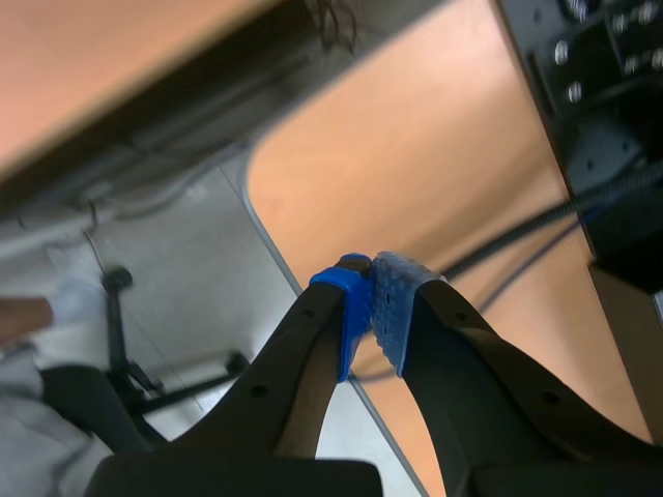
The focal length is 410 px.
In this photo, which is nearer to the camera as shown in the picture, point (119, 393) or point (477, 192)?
point (477, 192)

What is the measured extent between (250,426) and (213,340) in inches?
49.23

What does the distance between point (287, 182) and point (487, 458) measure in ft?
0.955

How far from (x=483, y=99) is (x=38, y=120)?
1.157 feet

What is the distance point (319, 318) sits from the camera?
0.092 m

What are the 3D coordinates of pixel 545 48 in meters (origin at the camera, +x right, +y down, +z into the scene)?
(0.157, -0.155, 0.300)

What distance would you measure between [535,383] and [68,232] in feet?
4.110

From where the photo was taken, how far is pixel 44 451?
2.021ft

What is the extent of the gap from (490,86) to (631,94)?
111mm

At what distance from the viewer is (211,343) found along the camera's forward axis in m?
1.241

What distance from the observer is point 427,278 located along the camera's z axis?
0.108 m

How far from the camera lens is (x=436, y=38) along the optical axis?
310 millimetres

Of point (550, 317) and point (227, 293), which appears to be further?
point (227, 293)

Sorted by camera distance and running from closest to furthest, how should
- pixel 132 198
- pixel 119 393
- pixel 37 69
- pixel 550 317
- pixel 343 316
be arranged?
pixel 343 316, pixel 37 69, pixel 550 317, pixel 119 393, pixel 132 198

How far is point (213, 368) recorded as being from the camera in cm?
126.5

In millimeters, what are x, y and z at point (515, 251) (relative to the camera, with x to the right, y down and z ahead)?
(160, -5, 360)

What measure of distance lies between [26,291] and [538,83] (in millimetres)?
1369

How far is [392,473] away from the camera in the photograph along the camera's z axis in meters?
1.402

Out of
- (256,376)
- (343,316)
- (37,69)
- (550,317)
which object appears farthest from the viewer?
(550,317)

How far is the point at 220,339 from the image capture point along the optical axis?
1238mm

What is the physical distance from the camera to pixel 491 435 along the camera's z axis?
0.070 metres

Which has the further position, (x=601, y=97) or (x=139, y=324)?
(x=139, y=324)

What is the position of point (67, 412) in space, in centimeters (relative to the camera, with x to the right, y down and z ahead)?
(-46.3, 27.1, 69.9)
